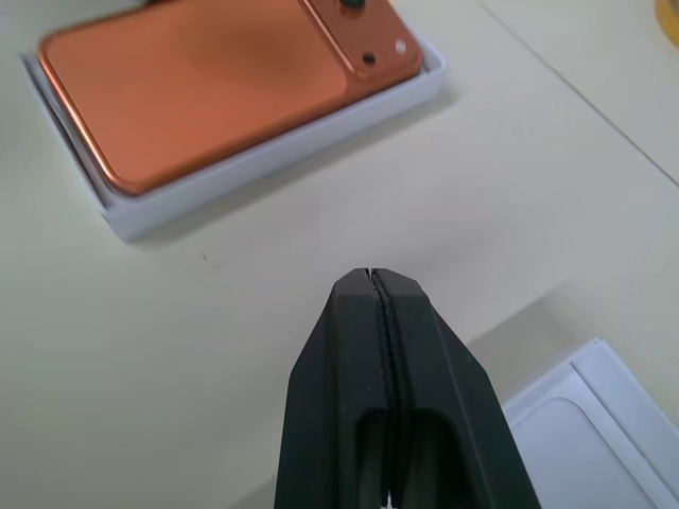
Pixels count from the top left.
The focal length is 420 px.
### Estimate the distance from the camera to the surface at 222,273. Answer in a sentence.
From where the picture was taken, the surface at 222,273 is about 17.9cm away.

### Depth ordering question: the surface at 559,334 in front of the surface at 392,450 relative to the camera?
No

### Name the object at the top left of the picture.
It is a smartphone lying face down.

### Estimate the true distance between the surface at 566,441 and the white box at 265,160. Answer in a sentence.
The direct distance between the surface at 566,441 and the white box at 265,160 works out to 17.1cm.

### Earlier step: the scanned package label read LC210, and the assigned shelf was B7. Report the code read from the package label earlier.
The package label read LC210.

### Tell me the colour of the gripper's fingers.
The gripper's fingers are black.

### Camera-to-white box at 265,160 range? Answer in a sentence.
The range from the camera to the white box at 265,160 is 19.2cm.

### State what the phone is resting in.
In a shallow white box.

